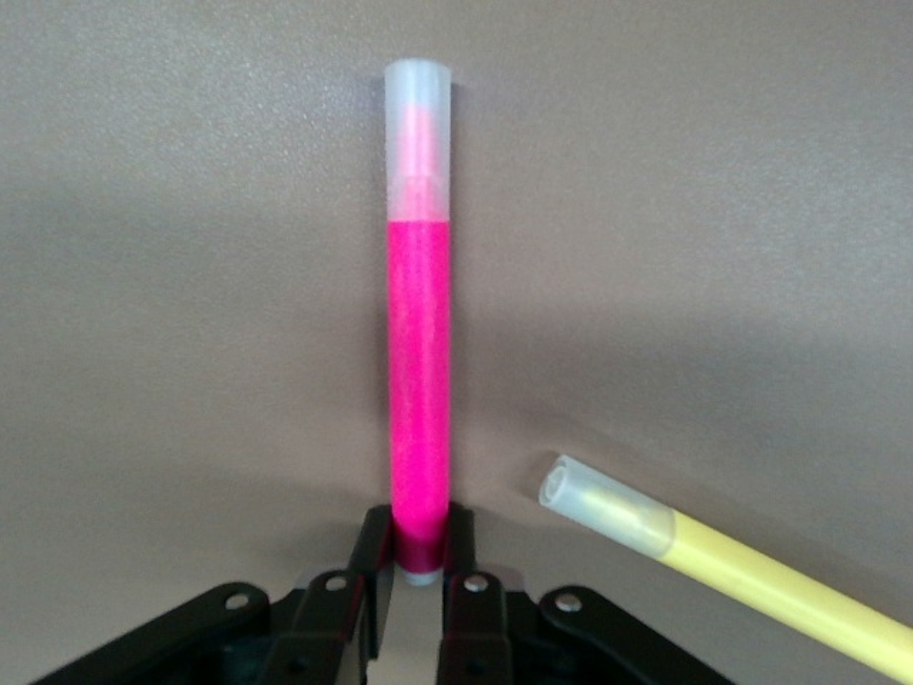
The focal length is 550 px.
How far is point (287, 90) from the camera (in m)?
0.135
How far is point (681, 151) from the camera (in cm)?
13.8
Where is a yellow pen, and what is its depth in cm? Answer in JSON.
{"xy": [729, 557], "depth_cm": 15.0}
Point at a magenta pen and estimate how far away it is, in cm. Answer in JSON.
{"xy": [420, 327], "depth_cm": 13.1}
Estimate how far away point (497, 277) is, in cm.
14.5
